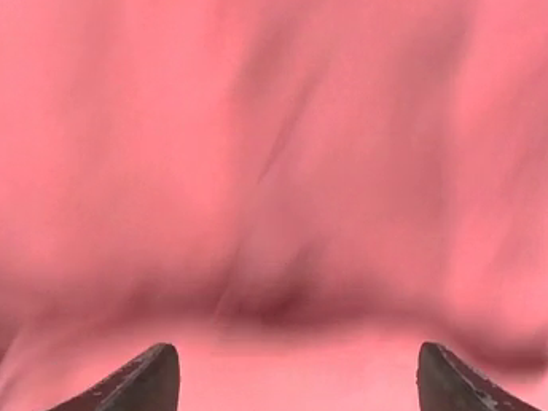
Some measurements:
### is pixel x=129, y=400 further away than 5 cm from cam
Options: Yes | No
Yes

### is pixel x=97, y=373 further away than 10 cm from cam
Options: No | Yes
Yes

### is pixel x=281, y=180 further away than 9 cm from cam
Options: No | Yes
Yes

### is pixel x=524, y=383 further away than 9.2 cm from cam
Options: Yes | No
Yes

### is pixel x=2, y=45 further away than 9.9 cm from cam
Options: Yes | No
Yes

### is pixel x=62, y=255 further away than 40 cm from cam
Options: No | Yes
No

